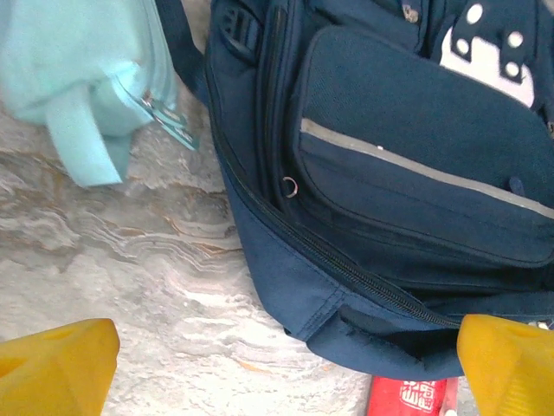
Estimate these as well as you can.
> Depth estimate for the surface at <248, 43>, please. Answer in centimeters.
23.6cm
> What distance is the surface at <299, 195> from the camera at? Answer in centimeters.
21.9cm
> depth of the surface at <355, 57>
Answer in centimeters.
24.5cm
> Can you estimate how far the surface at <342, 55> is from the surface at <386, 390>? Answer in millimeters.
247mm
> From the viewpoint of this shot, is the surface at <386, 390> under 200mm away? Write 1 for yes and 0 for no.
0
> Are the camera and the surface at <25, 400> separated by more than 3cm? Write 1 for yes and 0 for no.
1
